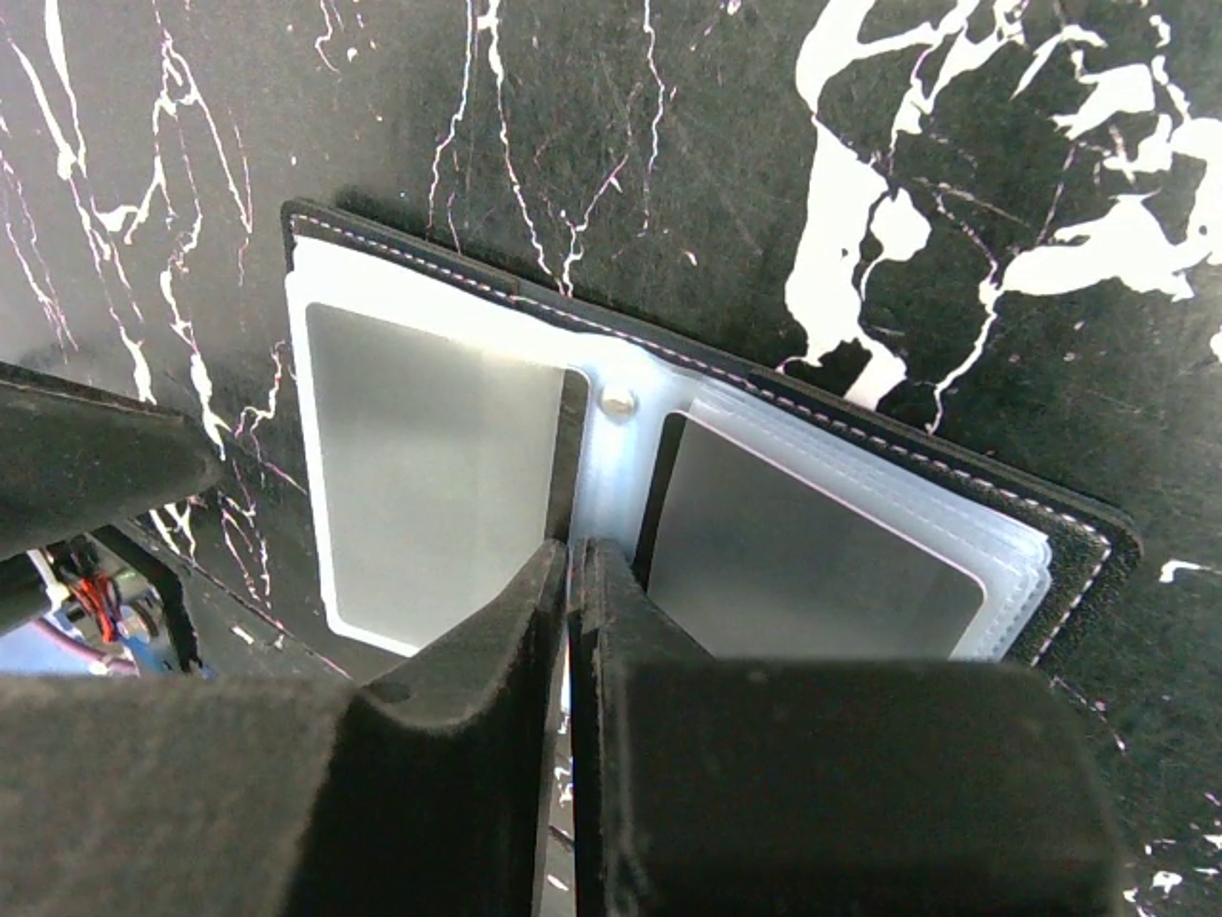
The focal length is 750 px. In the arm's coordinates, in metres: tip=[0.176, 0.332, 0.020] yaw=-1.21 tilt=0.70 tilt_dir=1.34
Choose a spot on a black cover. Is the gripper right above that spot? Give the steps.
Black cover: at (1096, 549)
Where the gripper would land: (591, 534)
Offset right in the picture ~ 0.083 m
Offset up in the picture ~ 0.032 m
Picture right, in the arm's axes = (cos(yaw), sin(yaw)) = (cos(-1.21), sin(-1.21)) = (0.353, -0.936)
Picture up, in the arm's axes = (-sin(yaw), cos(yaw)) = (0.936, 0.353)
Move = offset right * picture right + offset up * picture up = 0.083 * (0.353, -0.936) + 0.032 * (0.936, 0.353) = (0.059, -0.066) m
New position = tip + move = (0.176, 0.332) + (0.059, -0.066) = (0.235, 0.266) m
Length of the move = sqrt(0.059**2 + (-0.066)**2) = 0.089 m
Lined up (within 0.02 m)? 0.089 >= 0.02, so no
